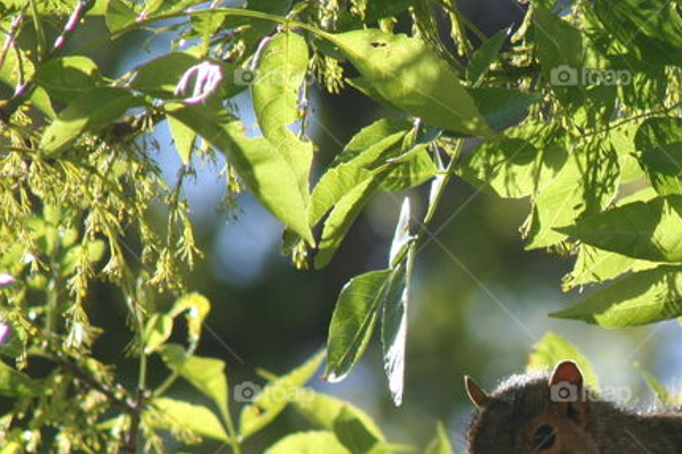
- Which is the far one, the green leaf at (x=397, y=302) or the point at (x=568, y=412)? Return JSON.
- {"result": "point at (x=568, y=412)"}
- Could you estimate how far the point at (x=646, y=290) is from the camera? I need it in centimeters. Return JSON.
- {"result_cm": 93.7}
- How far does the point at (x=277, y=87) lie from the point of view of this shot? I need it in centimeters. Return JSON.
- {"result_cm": 95.9}
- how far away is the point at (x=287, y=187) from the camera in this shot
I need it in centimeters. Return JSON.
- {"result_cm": 87.8}
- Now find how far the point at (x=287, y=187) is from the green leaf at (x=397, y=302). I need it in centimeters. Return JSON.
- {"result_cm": 11.5}
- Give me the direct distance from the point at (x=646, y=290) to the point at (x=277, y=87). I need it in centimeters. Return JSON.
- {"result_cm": 19.1}
